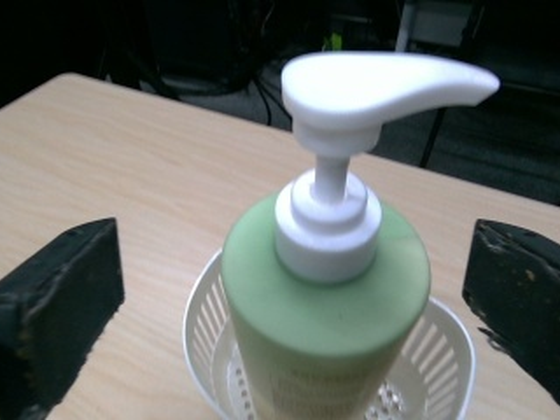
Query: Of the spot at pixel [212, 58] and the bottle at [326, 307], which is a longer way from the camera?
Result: The spot at pixel [212, 58] is farther.
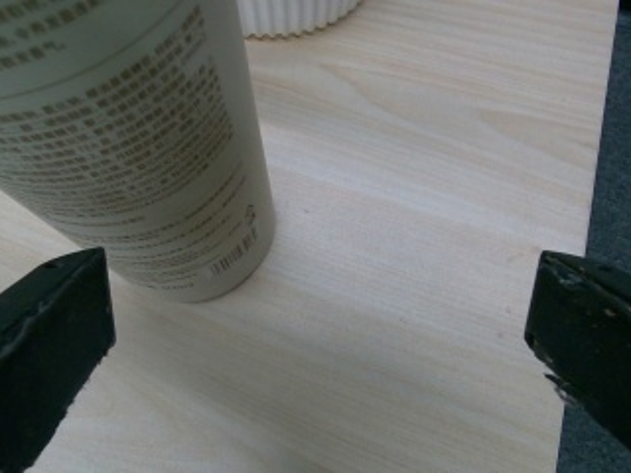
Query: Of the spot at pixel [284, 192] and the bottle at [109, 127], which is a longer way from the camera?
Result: The spot at pixel [284, 192] is farther.
